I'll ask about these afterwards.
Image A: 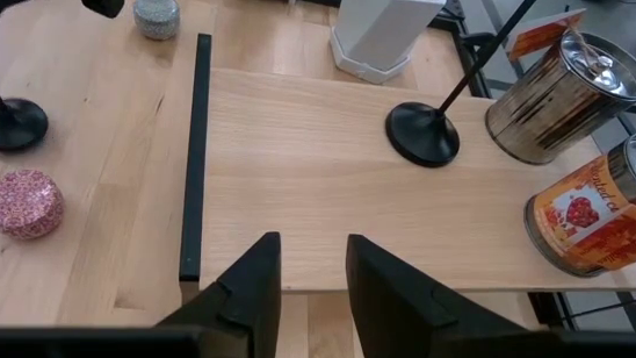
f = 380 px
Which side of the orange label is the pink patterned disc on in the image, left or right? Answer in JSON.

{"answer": "left"}

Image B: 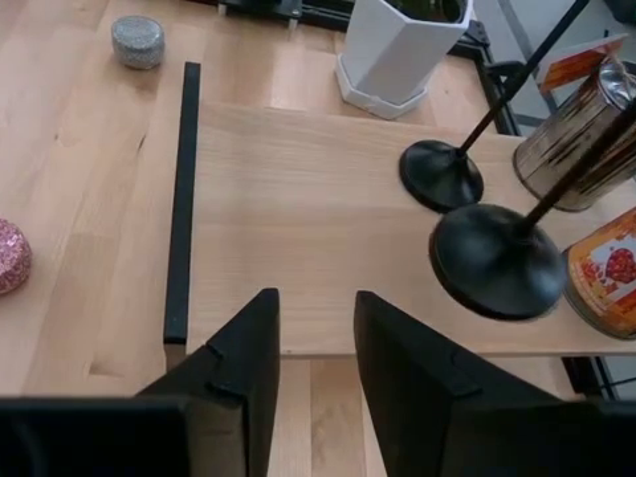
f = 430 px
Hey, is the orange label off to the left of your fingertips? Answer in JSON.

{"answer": false}

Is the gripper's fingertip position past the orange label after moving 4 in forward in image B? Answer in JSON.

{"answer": false}

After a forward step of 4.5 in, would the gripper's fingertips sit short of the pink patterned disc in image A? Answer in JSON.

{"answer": true}

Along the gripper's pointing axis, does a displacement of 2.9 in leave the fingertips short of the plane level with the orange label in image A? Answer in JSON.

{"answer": true}

